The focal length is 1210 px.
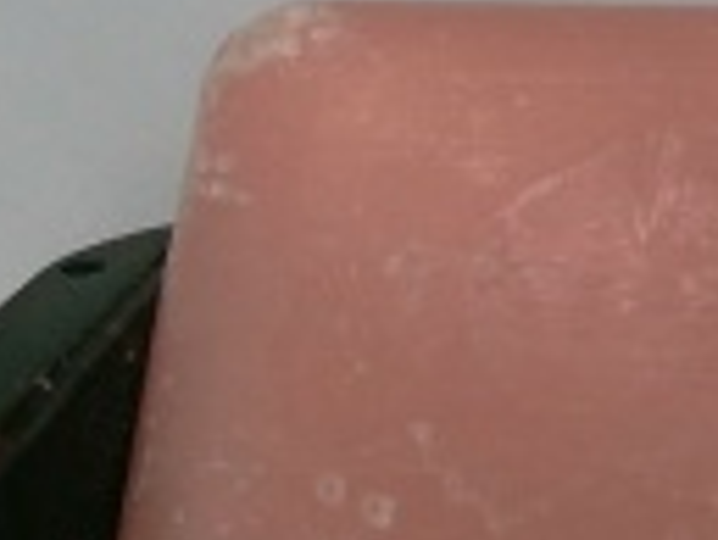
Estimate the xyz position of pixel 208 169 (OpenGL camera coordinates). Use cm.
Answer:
(-0.9, 0.6, -8.2)

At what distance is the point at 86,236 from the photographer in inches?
4.68

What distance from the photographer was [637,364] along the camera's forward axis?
0.225 feet

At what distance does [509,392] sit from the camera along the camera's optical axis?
0.069 metres

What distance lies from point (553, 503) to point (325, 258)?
21 mm

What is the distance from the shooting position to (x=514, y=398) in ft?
0.226

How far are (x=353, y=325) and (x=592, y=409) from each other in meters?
0.015

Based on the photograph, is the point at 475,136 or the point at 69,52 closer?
the point at 475,136

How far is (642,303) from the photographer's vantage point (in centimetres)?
7.0

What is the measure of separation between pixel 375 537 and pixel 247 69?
0.111 ft

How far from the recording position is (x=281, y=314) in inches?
2.93

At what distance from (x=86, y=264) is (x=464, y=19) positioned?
0.105 ft

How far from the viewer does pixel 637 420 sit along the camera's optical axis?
6.7 cm

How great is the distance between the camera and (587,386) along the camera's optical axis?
68mm

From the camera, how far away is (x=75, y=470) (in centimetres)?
7.7

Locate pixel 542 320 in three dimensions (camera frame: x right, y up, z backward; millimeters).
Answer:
(11, -3, -71)

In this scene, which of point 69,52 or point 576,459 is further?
point 69,52

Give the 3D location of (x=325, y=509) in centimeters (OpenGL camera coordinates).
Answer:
(-0.2, -1.3, -6.8)
